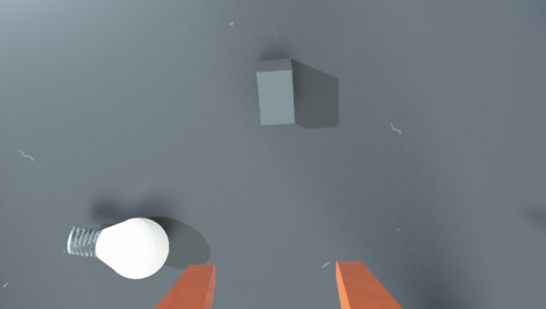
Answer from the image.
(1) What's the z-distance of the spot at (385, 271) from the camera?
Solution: The spot at (385, 271) sits about 17.3 inches away.
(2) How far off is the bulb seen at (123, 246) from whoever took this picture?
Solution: The camera is 14.7 inches from the bulb seen at (123, 246).
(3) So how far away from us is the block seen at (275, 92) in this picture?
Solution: It's roughly 12.8 inches from the lens.
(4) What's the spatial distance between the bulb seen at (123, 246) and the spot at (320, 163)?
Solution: I get 7.2 inches.
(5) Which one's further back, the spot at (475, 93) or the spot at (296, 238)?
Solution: I'd go with the spot at (296, 238).
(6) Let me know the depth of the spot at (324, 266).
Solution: Somewhere near 17.2 inches.
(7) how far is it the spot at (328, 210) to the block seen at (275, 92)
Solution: Just about 5.5 inches.
